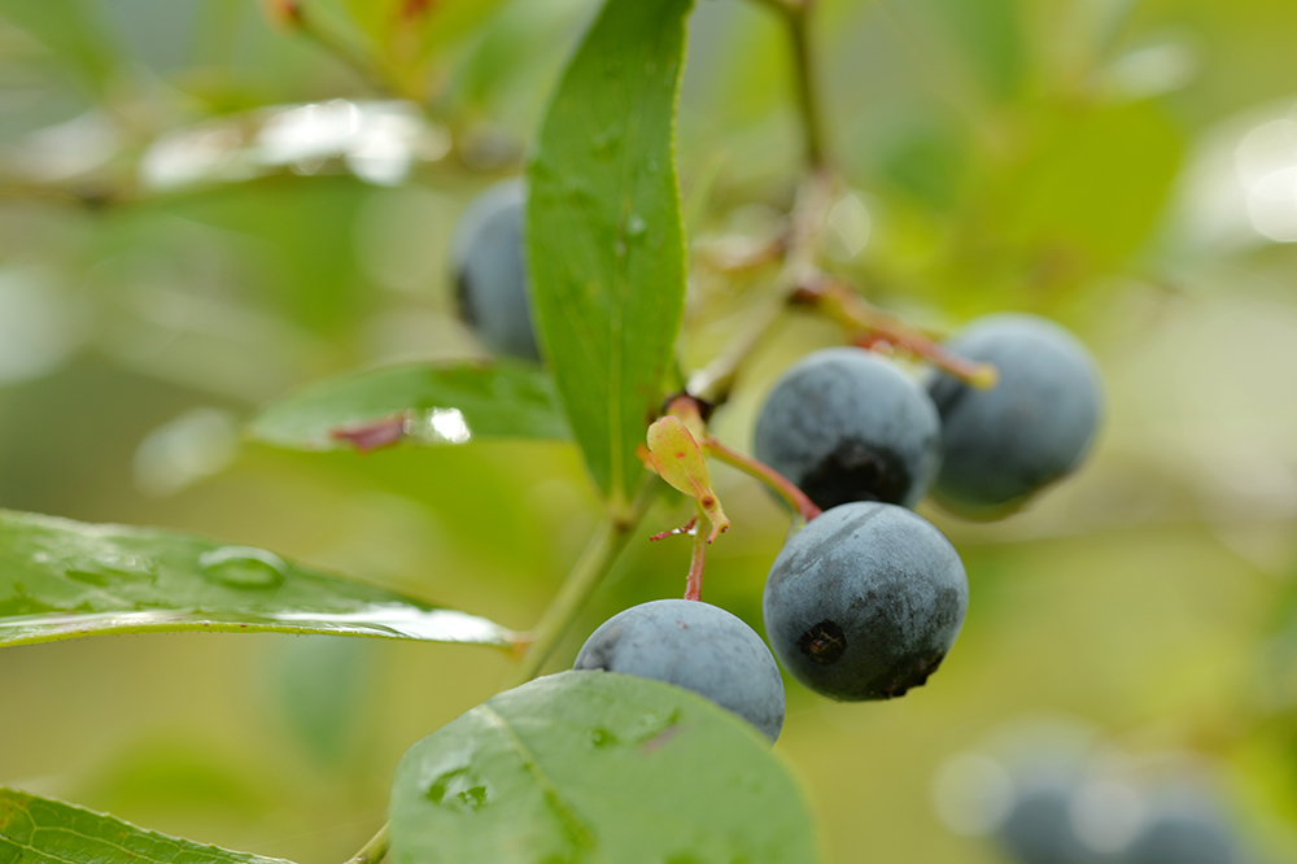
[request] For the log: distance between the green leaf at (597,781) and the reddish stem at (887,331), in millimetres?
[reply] 39 millimeters.
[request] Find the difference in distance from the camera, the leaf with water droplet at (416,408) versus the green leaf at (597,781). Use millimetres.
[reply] 28 millimeters.
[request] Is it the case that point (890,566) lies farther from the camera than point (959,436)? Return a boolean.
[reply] False
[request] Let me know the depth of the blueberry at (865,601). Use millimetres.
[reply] 82 millimeters.
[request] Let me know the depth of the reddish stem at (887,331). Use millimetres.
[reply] 99 millimeters.
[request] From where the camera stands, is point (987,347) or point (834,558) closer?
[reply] Point (834,558).
